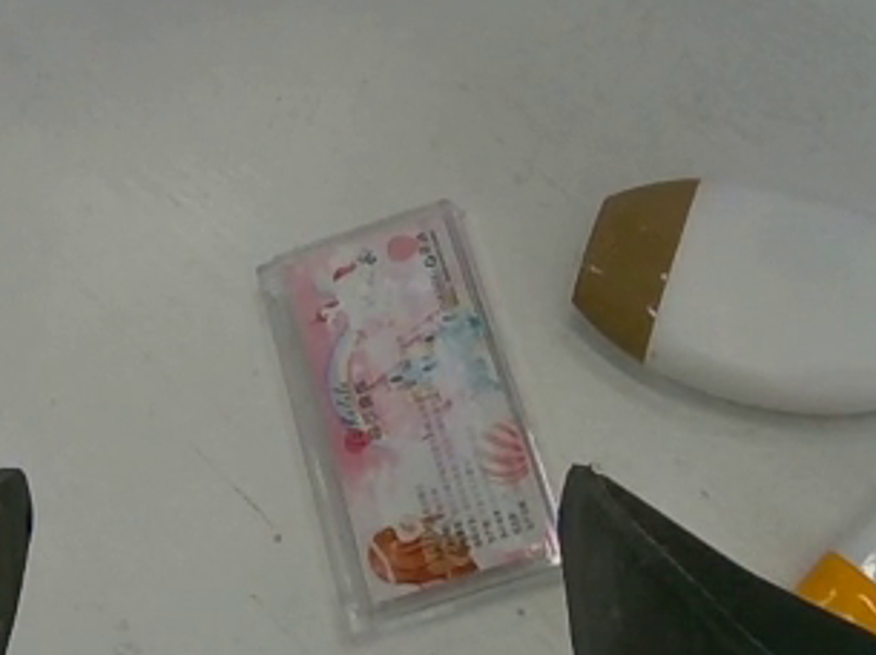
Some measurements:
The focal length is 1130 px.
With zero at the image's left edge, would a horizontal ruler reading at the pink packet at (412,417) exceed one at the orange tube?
no

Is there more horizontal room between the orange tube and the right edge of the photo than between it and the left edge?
no

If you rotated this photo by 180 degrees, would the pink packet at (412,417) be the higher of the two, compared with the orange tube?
no

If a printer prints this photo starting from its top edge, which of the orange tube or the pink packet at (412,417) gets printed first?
the pink packet

